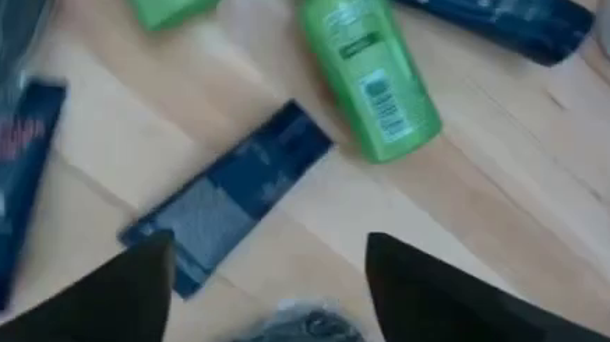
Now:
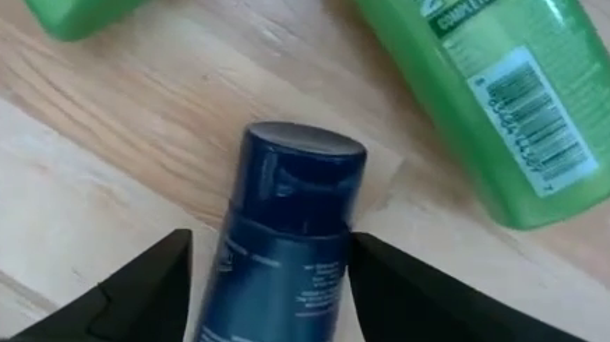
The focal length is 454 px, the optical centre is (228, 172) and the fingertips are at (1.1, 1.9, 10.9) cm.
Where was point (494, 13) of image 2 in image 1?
[369, 51]
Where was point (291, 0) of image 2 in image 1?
[269, 32]
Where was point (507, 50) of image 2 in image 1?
[375, 69]
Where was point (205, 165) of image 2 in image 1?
[217, 119]
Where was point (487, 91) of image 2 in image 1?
[365, 87]
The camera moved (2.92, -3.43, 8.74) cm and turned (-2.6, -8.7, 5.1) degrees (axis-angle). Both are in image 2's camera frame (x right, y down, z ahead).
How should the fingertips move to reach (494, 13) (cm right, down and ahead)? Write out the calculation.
Match in image 1: (369, 51)
Lens distortion: small
Without the rotation = (369, 51) rotated by (2.6, 8.7, -5.1) degrees = (438, 4)
Shift in x = 438 - 494 = -56 px
Pixels from centre = 438 - 228 = 210 px
Depth = (focal length · move right - pixels from centre · move ahead) / shift = (454 · 2.92 - 210 · 8.74) / (-56) = (1325.68 - 1835.4) / (-56) = -509.72 / (-56) = 9.1 cm
Right of the camera = (x - centre x) · depth / focal length = (494 - 228) · 9.1 / 454 = 5.3 cm
Down from the camera = (y - centre y) · depth / focal length = (13 - 172) · 9.1 / 454 = -3.2 cm
From the fingertips = (right, down, depth) - fingertips = (5.3, -3.2, 9.1) - (1.1, 1.9, 10.9) = (4.2, -5.1, -1.8) cm
If I closed now, would that point be between the fingertips? no
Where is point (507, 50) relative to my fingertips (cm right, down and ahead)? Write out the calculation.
Match in image 1: (375, 69)
Lens distortion: small
Without the rotation = (375, 69) rotated by (2.6, 8.7, -5.1) degrees = (446, 23)
Shift in x = 446 - 507 = -61 px
Pixels from centre = 446 - 228 = 218 px
Depth = (focal length · move right - pixels from centre · move ahead) / shift = (454 · 2.92 - 218 · 8.74) / (-61) = (1325.68 - 1905.32) / (-61) = -579.64 / (-61) = 9.5 cm
Right of the camera = (x - centre x) · depth / focal length = (507 - 228) · 9.5 / 454 = 5.8 cm
Down from the camera = (y - centre y) · depth / focal length = (50 - 172) · 9.5 / 454 = -2.6 cm
From the fingertips = (right, down, depth) - fingertips = (5.8, -2.6, 9.5) - (1.1, 1.9, 10.9) = (4.7, -4.5, -1.4) cm
If I closed now, would that point be between the fingertips? no
